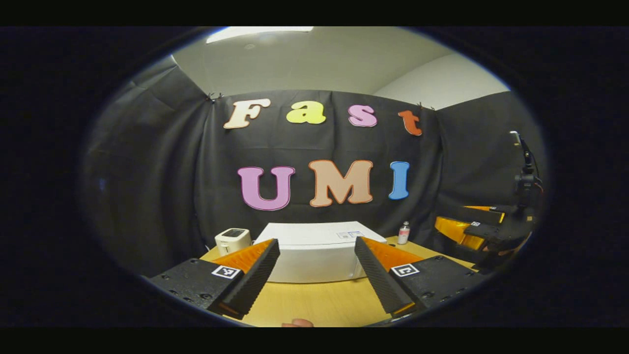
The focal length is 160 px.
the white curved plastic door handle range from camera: Not in frame
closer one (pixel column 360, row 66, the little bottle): The little bottle
